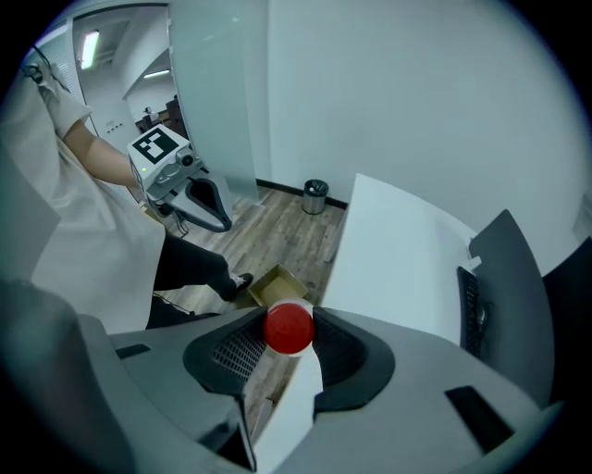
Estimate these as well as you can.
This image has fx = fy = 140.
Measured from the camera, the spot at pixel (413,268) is 327 millimetres away.
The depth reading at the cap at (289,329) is 87 millimetres.
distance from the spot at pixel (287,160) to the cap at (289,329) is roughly 1543 millimetres
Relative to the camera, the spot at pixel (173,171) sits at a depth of 149 millimetres.
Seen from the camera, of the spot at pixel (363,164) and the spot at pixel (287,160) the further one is the spot at pixel (287,160).
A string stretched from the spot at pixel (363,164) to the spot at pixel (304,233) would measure 837 millimetres.
